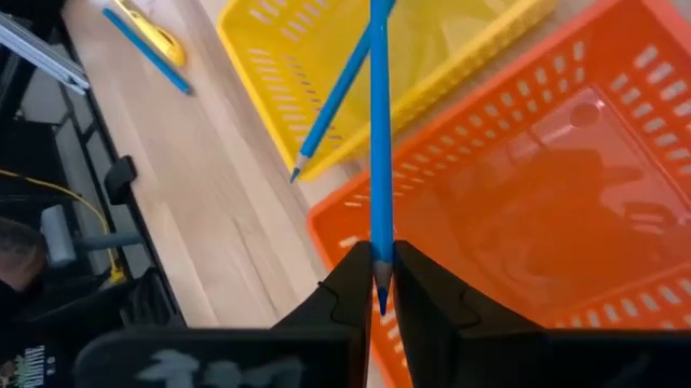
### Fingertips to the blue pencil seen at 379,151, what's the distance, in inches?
roughly 1.3 in

